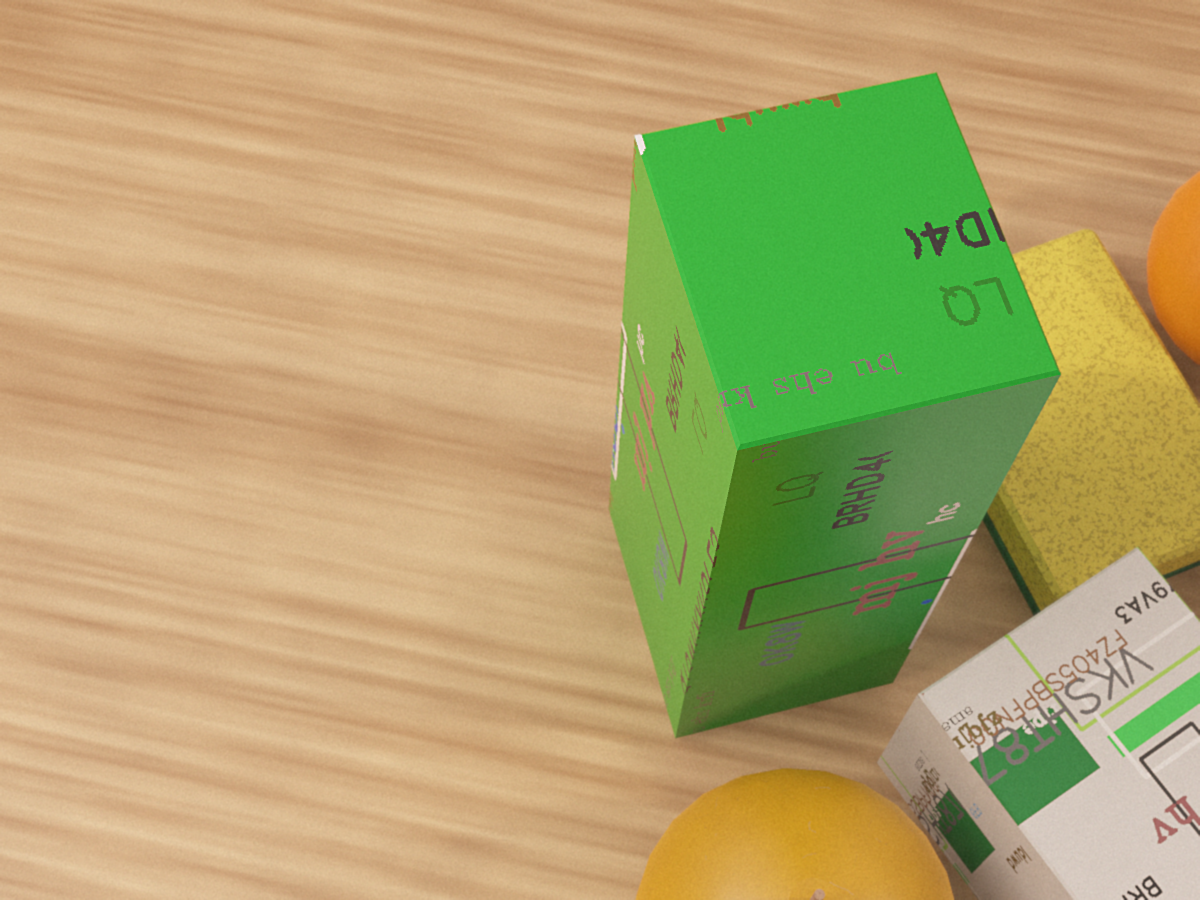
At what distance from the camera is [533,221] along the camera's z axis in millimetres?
613

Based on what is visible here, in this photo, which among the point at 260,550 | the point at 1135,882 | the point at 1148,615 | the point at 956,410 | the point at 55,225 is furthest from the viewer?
the point at 55,225

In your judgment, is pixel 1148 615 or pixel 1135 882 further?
pixel 1148 615

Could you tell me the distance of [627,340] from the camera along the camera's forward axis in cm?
45.9

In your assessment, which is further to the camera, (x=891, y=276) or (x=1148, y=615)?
(x=1148, y=615)

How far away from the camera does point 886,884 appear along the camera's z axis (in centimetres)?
45.1

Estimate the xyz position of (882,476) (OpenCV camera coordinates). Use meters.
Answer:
(0.059, 0.006, 0.392)

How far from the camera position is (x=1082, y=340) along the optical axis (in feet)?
1.875

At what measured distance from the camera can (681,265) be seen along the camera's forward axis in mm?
375

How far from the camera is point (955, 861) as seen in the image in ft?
1.717

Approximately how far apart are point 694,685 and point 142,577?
0.576 ft

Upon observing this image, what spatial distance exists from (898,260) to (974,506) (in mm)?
75

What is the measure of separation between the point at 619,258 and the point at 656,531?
0.150 meters

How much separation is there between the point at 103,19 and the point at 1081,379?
13.81 inches

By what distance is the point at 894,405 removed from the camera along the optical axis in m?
0.363

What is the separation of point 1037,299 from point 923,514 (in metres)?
0.179

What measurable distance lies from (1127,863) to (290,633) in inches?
9.64

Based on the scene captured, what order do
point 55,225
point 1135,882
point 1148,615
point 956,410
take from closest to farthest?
1. point 956,410
2. point 1135,882
3. point 1148,615
4. point 55,225

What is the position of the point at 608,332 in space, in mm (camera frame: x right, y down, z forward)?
(3, -38, 597)

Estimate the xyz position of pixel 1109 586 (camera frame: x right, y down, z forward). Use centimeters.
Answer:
(13.4, 3.6, 49.2)

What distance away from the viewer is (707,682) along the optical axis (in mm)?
497

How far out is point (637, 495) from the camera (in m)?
0.503
